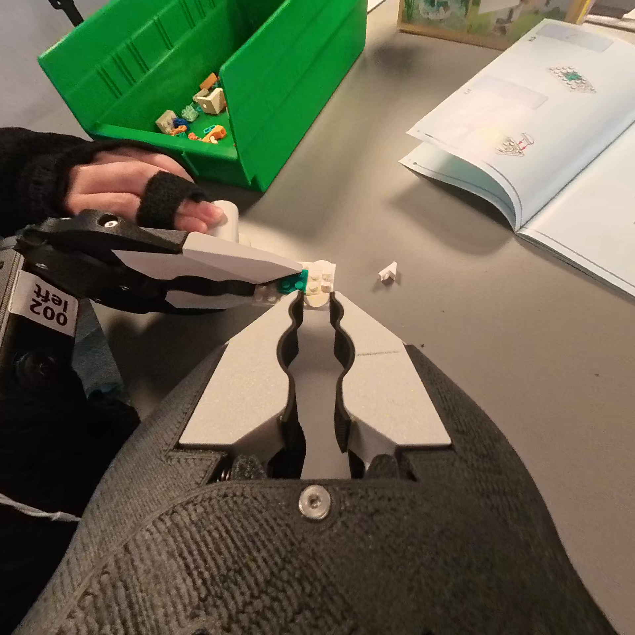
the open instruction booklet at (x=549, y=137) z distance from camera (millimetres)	192
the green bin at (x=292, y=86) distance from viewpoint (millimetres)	236
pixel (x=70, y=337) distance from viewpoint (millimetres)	175
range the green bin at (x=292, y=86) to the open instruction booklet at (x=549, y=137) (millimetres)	209
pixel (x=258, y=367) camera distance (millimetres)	86
